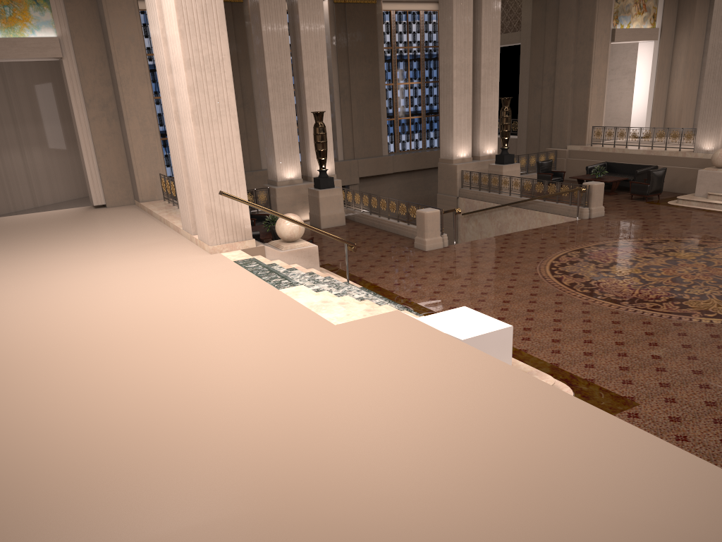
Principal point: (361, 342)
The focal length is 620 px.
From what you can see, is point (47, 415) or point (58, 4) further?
point (58, 4)

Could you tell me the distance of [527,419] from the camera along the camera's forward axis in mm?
4416

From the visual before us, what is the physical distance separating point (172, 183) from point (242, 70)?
1044 centimetres

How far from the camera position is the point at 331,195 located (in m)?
15.7

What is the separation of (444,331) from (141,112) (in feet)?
34.7

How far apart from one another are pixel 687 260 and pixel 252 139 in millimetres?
16114

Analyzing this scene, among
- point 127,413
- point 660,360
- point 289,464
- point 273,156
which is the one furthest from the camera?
point 273,156

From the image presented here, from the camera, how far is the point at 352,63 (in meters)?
23.5

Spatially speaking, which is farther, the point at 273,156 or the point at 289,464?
the point at 273,156

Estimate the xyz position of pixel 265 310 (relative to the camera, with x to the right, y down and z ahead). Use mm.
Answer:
(-1075, -354, 6991)

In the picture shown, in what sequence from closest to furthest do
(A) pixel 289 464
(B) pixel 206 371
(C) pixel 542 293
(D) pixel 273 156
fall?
(A) pixel 289 464
(B) pixel 206 371
(C) pixel 542 293
(D) pixel 273 156

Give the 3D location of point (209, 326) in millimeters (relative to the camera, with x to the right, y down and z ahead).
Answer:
(-1611, -170, 6617)

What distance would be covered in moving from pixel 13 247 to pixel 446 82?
42.5 ft

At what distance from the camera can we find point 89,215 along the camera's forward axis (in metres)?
13.9

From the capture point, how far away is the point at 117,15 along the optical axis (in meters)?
13.0

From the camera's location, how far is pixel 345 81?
2365cm

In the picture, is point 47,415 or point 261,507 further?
point 47,415

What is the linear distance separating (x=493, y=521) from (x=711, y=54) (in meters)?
17.5

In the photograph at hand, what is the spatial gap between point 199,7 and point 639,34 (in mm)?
18019

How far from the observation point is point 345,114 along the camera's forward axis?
24040mm

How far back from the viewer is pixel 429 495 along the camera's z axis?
12.0 ft

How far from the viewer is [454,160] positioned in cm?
1904

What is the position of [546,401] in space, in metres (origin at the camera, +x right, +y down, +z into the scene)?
(1.38, 0.44, 4.64)
